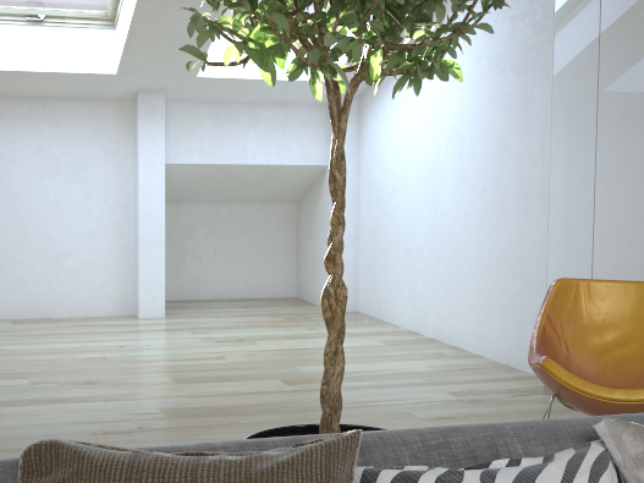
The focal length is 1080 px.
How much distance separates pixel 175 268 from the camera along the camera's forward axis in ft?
30.4

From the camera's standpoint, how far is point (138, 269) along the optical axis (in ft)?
26.8

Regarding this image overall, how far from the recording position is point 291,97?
850 cm

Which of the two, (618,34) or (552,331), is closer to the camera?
(552,331)

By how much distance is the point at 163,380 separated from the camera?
5834 mm

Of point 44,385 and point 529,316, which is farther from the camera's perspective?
point 529,316

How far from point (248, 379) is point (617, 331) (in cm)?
223

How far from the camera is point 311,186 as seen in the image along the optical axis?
921 cm

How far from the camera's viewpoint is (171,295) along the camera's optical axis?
9282mm

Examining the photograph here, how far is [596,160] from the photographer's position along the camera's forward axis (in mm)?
5520

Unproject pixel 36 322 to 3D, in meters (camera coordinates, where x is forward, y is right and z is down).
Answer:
(7.93, -2.10, 0.59)

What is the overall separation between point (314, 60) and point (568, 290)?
254 cm

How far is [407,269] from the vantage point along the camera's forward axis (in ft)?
25.6

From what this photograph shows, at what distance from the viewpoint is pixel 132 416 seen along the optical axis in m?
5.00

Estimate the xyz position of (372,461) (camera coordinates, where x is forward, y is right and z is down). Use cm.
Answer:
(190, 9, 39)

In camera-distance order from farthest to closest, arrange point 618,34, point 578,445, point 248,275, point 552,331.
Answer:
point 248,275 > point 618,34 > point 552,331 > point 578,445

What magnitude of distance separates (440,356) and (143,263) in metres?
2.60

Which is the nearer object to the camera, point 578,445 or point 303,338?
point 578,445

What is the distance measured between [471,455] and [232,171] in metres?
6.85

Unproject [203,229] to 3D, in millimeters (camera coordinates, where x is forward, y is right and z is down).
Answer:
(9335, -1023, -104)

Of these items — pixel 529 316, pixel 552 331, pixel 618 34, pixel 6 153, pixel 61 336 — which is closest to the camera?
pixel 552 331

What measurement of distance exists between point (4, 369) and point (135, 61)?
8.44ft

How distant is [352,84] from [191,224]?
7.10 metres
